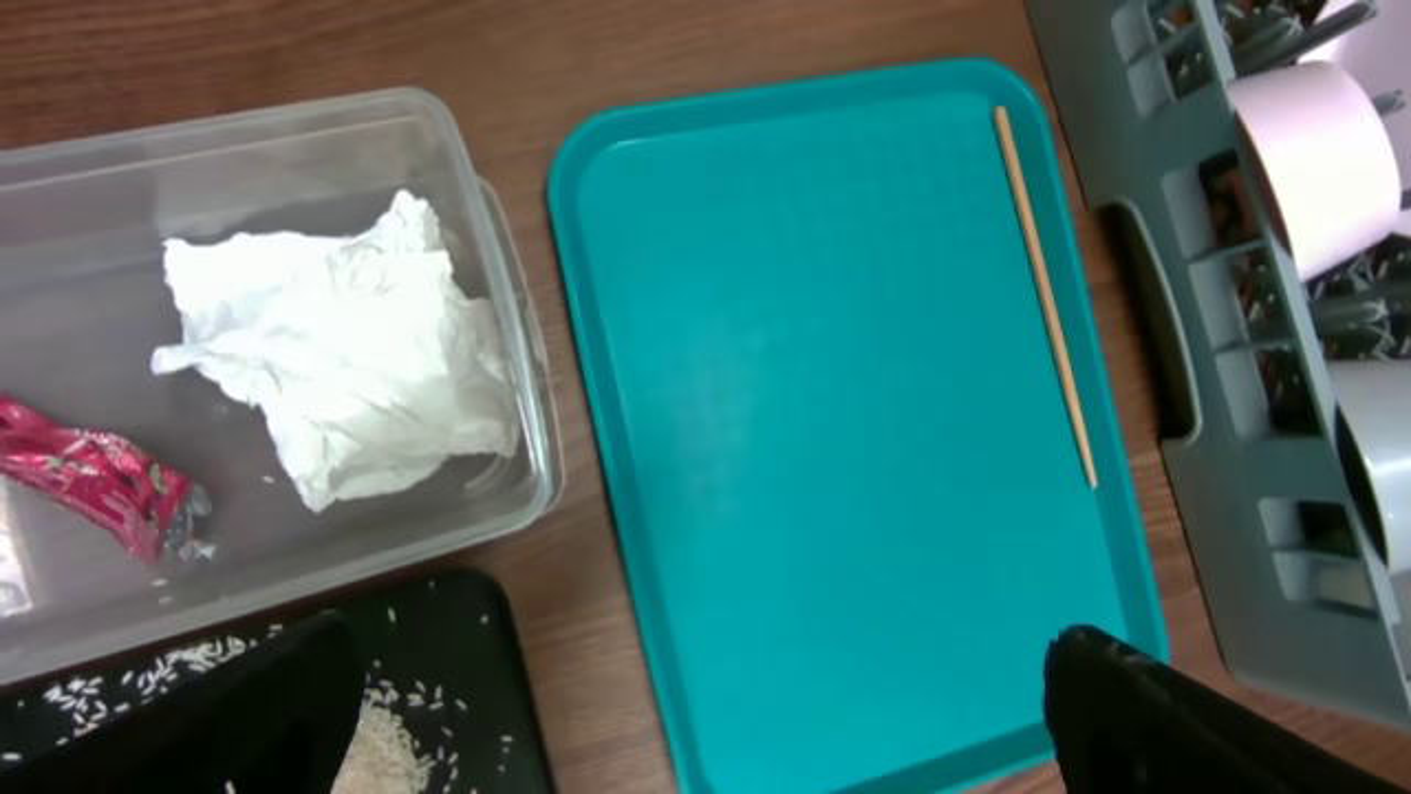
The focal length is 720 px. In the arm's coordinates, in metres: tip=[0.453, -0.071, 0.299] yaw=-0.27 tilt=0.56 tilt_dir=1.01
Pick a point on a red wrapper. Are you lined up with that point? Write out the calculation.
Red wrapper: pixel (84, 466)
Spot straight below the gripper: (604, 502)
Offset right in the image ≈ -0.237 m
Offset up in the image ≈ 0.017 m
Image right, in the arm's axes = (cos(yaw), sin(yaw)) = (cos(-0.27), sin(-0.27)) = (0.964, -0.267)
Image up, in the arm's axes = (-sin(yaw), cos(yaw)) = (0.267, 0.964)
Move = offset right × image right + offset up × image up = -0.237 × (0.964, -0.267) + 0.017 × (0.267, 0.964) = (-0.224, 0.080) m
Target = tip + move = (0.453, -0.071) + (-0.224, 0.080) = (0.229, 0.009) m
Distance to move = √((-0.224)² + 0.080²) = 0.238 m
Lined up (within 0.02 m)? 0.238 ≥ 0.02, so no
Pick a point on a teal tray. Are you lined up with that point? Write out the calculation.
Teal tray: pixel (874, 539)
Spot straight below the gripper: (604, 502)
Offset right in the image ≈ 0.155 m
Offset up in the image ≈ -0.020 m
Image right, in the arm's axes = (cos(yaw), sin(yaw)) = (cos(-0.27), sin(-0.27)) = (0.964, -0.267)
Image up, in the arm's axes = (-sin(yaw), cos(yaw)) = (0.267, 0.964)
Move = offset right × image right + offset up × image up = 0.155 × (0.964, -0.267) + (-0.020) × (0.267, 0.964) = (0.144, -0.061) m
Target = tip + move = (0.453, -0.071) + (0.144, -0.061) = (0.597, -0.132) m
Distance to move = √(0.144² + (-0.061)²) = 0.156 m
Lined up (within 0.02 m)? 0.156 ≥ 0.02, so no
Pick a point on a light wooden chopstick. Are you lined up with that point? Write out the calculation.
Light wooden chopstick: pixel (1002, 113)
Spot straight below the gripper: (604, 502)
Offset right in the image ≈ 0.237 m
Offset up in the image ≈ 0.241 m
Image right, in the arm's axes = (cos(yaw), sin(yaw)) = (cos(-0.27), sin(-0.27)) = (0.964, -0.267)
Image up, in the arm's axes = (-sin(yaw), cos(yaw)) = (0.267, 0.964)
Move = offset right × image right + offset up × image up = 0.237 × (0.964, -0.267) + 0.241 × (0.267, 0.964) = (0.293, 0.169) m
Target = tip + move = (0.453, -0.071) + (0.293, 0.169) = (0.746, 0.098) m
Distance to move = √(0.293² + 0.169²) = 0.338 m
Lined up (within 0.02 m)? 0.338 ≥ 0.02, so no
